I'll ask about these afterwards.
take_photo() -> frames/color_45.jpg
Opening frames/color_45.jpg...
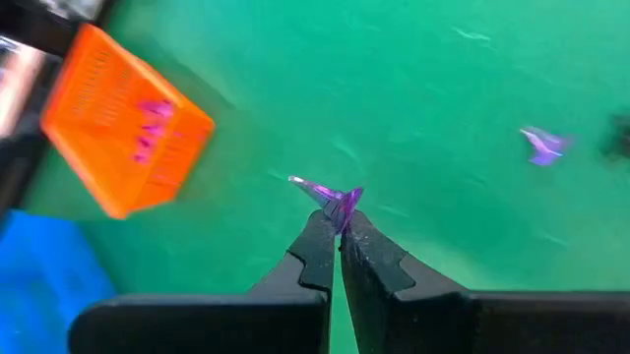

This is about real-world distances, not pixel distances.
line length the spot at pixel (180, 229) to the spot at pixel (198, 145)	3.3 inches.
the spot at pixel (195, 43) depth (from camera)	12.4 inches.
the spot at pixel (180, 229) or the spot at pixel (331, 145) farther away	The spot at pixel (180, 229).
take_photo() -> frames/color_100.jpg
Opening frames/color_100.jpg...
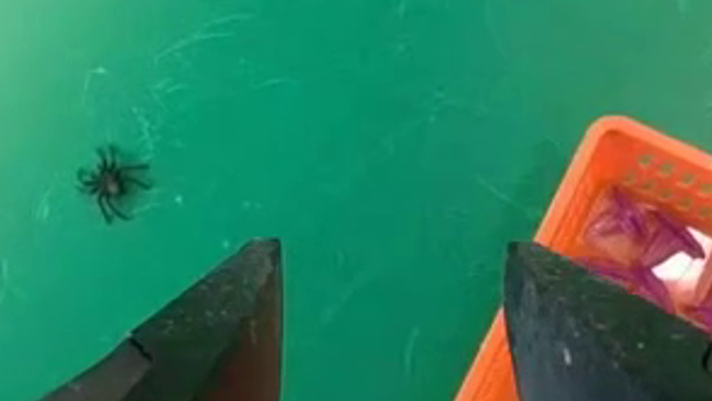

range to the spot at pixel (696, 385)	2.7 inches.
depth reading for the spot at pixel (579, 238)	11.9 inches.
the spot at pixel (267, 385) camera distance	3.7 inches.
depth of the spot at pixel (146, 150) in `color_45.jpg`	12.7 inches.
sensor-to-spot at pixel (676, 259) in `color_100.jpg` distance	11.7 inches.
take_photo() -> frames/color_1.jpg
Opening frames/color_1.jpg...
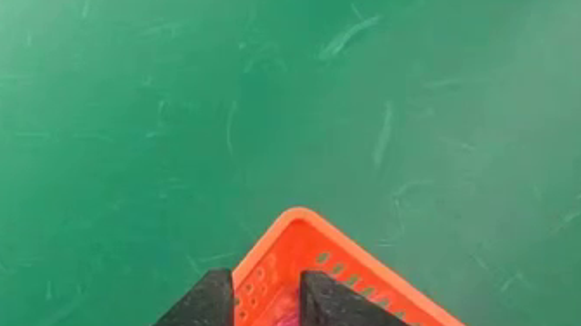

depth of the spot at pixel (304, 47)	11.8 inches.
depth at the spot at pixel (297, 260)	9.0 inches.
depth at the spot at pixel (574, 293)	10.5 inches.
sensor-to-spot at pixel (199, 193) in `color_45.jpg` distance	11.7 inches.
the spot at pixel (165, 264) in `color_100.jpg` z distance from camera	13.3 inches.
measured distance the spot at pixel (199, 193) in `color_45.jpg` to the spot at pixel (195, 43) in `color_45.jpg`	5.8 inches.
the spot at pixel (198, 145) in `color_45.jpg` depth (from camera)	11.5 inches.
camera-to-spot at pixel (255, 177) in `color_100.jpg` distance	13.1 inches.
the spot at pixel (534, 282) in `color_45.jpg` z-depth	7.2 inches.
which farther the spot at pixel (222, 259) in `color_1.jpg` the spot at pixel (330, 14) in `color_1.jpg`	The spot at pixel (330, 14) in `color_1.jpg`.
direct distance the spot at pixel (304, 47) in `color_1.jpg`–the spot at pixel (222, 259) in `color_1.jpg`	4.7 inches.
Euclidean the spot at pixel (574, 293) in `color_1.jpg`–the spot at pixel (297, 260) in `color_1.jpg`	5.2 inches.
